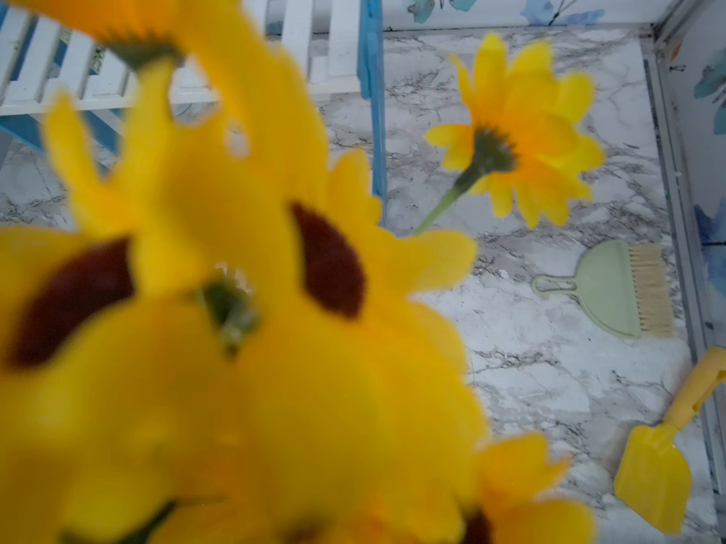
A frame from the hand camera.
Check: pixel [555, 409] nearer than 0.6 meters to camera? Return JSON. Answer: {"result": true}
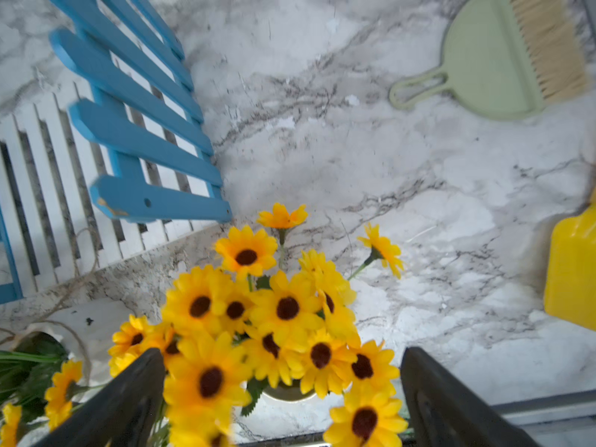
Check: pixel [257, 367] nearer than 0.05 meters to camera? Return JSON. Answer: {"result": false}
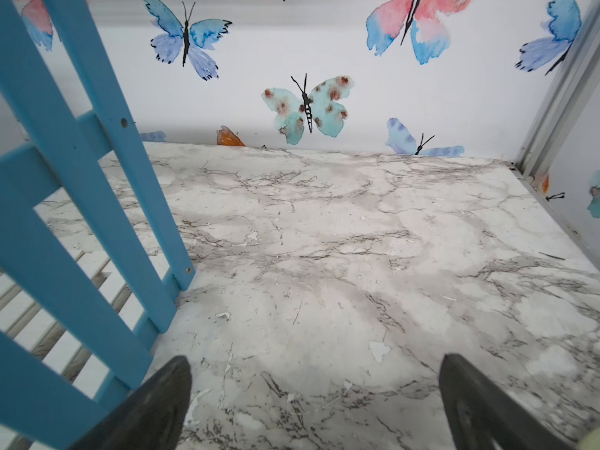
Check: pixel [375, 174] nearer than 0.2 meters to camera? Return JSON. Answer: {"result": false}
